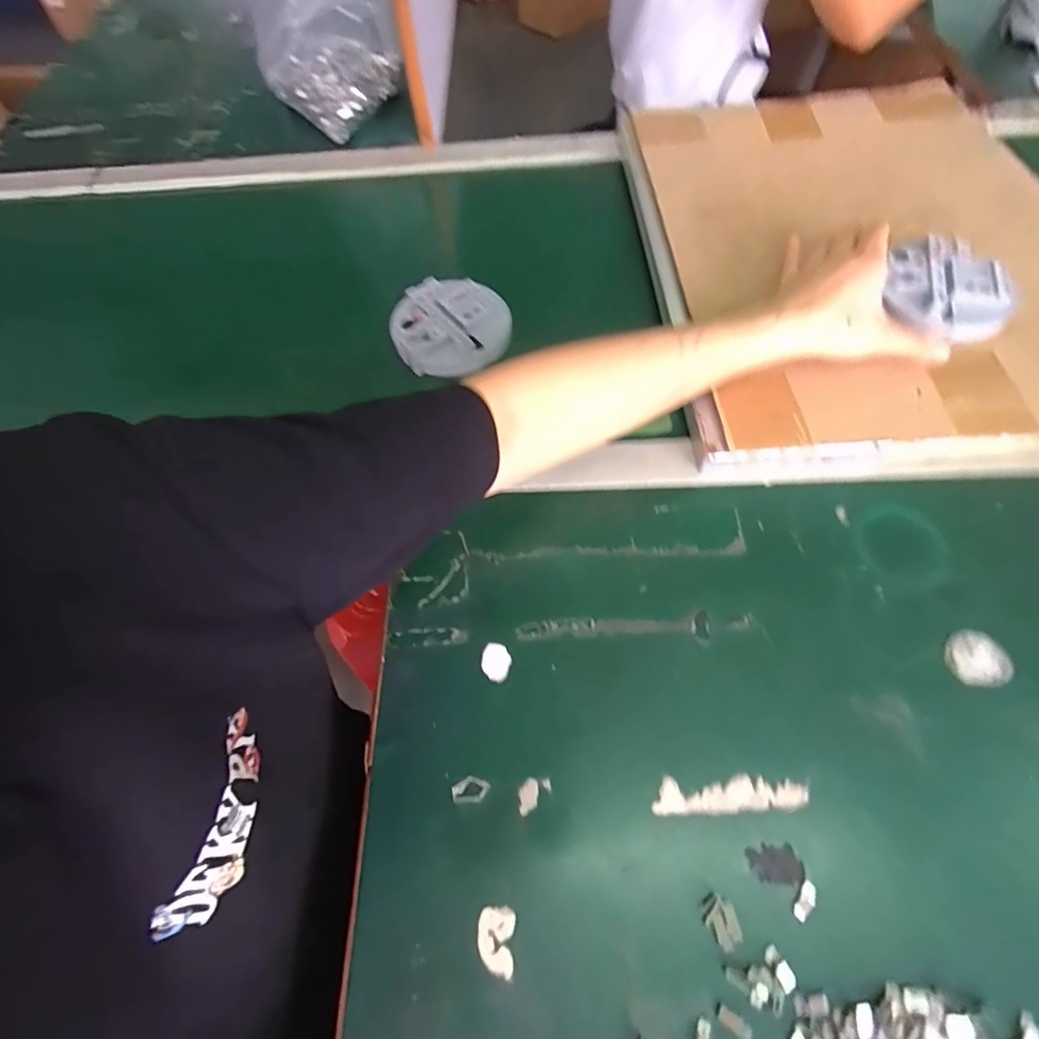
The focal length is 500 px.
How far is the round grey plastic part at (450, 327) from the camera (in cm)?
44.1
